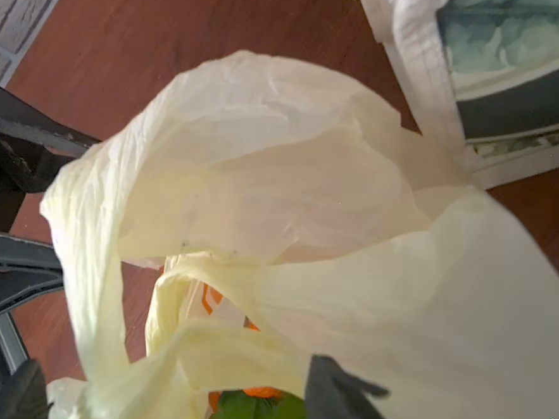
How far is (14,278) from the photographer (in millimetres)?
158

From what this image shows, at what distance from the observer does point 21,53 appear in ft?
2.020

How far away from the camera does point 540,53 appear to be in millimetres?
174

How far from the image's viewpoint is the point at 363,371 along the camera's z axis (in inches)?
5.77

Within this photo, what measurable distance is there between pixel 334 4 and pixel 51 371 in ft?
1.413

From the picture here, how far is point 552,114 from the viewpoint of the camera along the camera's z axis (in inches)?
8.74

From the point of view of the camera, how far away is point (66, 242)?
0.121 metres

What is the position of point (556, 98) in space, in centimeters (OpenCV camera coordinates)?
(11.0, -4.5, 20.3)

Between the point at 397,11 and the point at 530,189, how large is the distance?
21.8 cm

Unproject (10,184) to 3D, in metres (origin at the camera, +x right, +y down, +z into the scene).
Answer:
(-0.136, -0.010, 0.194)

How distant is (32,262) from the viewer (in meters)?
0.139

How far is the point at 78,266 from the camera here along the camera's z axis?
0.118 m

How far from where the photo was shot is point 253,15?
16.06 inches

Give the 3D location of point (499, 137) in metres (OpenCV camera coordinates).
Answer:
(0.107, -0.037, 0.247)

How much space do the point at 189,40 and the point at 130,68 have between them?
0.272ft

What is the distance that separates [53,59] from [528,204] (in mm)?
538
